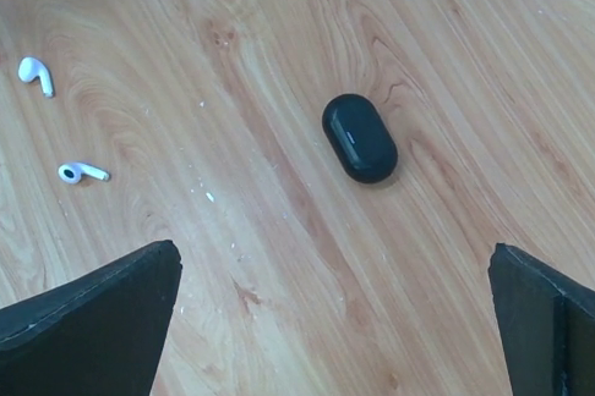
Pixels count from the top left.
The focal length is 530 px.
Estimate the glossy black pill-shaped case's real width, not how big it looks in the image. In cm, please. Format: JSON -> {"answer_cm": 3.8}
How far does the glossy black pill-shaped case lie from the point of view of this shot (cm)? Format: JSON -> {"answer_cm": 35.9}
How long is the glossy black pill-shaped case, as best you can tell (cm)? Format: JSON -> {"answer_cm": 6.6}
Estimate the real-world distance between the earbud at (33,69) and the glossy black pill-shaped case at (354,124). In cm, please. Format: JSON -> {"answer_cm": 23.7}
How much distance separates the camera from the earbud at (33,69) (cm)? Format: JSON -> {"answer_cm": 37.8}
